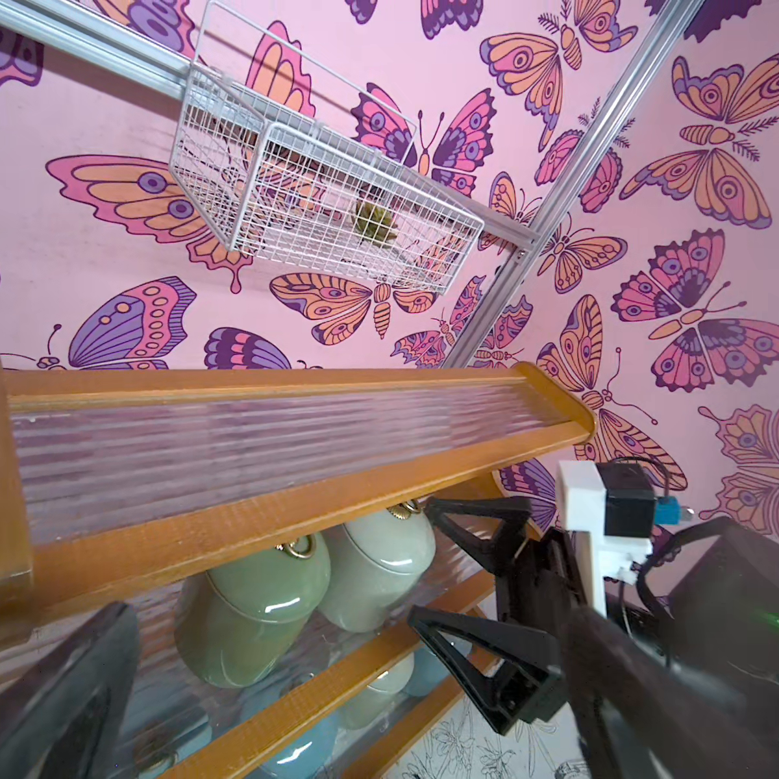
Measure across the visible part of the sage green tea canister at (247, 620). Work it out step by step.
Real span ≈ 9.0 cm
Opposite edges: (176, 646), (324, 593)
Apparent span = √((324 - 176)² + (646 - 593)²) = 157 px
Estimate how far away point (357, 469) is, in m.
0.240
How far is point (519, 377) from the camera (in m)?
0.484
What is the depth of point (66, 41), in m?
0.307
